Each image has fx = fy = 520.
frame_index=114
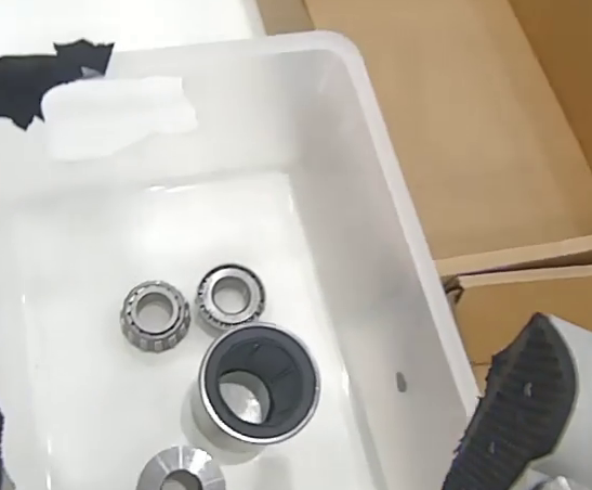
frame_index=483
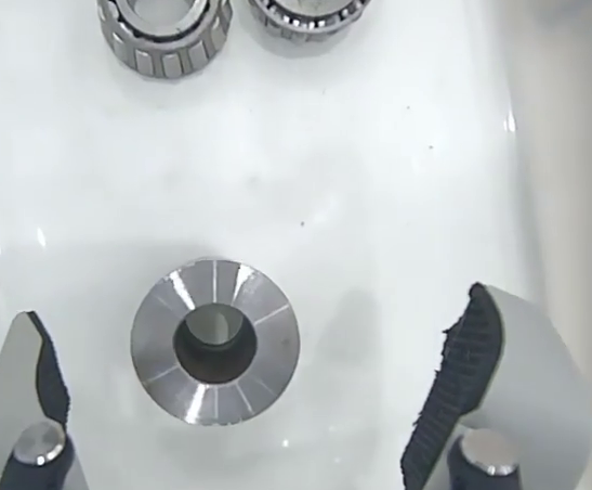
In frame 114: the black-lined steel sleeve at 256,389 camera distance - 234mm.
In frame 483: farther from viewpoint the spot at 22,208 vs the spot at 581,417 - The spot at 22,208.
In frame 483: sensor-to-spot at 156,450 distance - 159mm.
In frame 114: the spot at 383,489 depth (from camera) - 264mm.
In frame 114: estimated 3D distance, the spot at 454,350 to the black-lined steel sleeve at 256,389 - 90mm.
